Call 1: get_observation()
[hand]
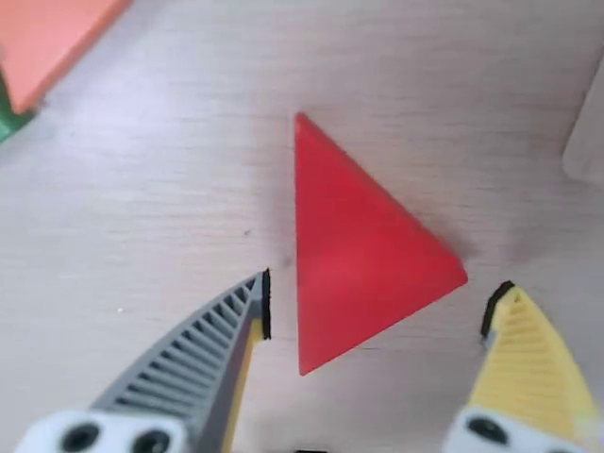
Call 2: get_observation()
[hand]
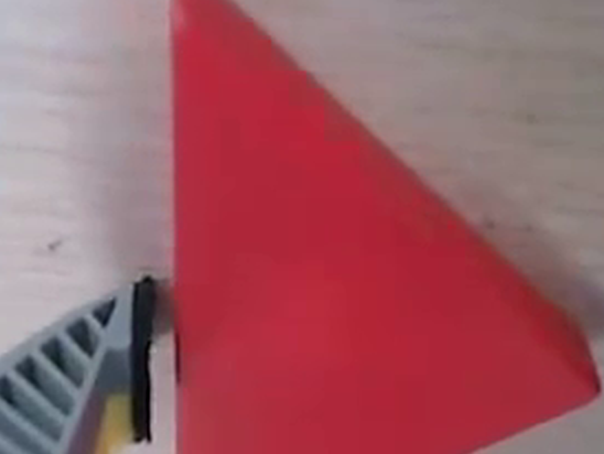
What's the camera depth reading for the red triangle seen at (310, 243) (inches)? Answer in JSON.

{"value_in": 4.4}

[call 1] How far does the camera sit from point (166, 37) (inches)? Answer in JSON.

{"value_in": 3.5}

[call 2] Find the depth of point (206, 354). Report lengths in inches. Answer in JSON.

{"value_in": 4.8}

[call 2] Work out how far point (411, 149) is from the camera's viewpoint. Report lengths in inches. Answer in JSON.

{"value_in": 4.1}

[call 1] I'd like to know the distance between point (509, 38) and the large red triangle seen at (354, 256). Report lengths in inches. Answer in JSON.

{"value_in": 2.4}

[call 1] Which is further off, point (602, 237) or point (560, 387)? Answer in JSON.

{"value": "point (602, 237)"}

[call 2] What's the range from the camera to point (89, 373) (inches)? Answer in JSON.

{"value_in": 4.2}

